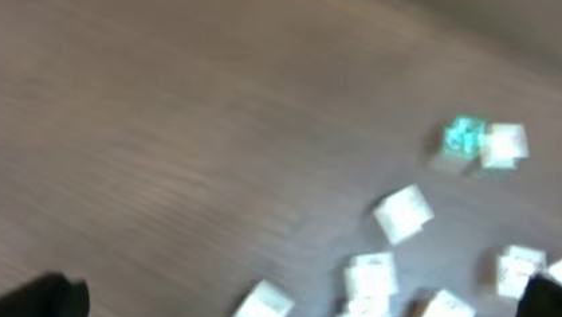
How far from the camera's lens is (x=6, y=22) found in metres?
0.415

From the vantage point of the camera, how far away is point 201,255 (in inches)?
13.96

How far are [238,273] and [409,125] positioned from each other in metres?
0.205

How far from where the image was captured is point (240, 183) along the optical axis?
377 mm

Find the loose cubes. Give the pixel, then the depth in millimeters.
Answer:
(365,298), 323 millimeters

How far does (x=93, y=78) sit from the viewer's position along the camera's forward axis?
401 mm

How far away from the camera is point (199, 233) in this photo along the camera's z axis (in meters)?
0.360

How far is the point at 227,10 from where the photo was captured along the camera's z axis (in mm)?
437

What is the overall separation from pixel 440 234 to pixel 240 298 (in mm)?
177

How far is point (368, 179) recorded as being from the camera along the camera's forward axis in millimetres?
386

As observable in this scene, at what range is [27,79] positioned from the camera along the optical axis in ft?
1.299

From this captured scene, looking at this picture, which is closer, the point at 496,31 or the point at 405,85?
the point at 405,85

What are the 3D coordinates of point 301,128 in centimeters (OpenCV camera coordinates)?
(1.8, -2.8, 39.8)

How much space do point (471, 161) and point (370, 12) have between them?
0.182 m

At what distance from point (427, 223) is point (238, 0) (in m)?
0.284

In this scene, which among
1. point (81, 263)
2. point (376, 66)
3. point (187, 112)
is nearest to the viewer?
point (81, 263)

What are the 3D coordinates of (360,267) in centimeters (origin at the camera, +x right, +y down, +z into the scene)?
(6.0, 8.2, 33.0)

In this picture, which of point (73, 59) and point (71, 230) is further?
point (73, 59)
